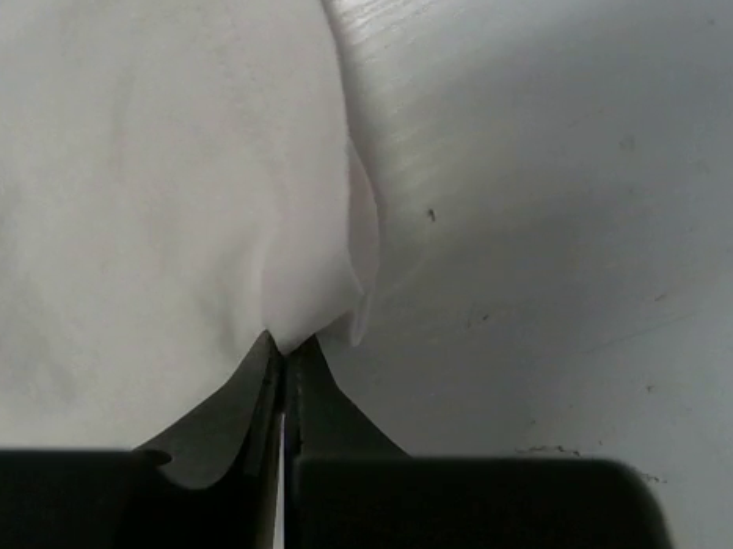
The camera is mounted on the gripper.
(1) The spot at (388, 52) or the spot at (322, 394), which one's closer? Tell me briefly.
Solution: Going with the spot at (322, 394).
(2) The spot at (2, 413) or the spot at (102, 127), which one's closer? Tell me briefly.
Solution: Going with the spot at (102, 127).
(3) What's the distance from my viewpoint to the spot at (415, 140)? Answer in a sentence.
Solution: The depth is 12.8cm.
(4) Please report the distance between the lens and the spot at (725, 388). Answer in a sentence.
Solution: The camera is 14.2cm from the spot at (725, 388).
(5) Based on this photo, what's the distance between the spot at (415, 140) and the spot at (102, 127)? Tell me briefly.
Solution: Roughly 6.8cm in a straight line.
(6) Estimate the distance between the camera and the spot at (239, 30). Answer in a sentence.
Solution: It's 12.2cm away.
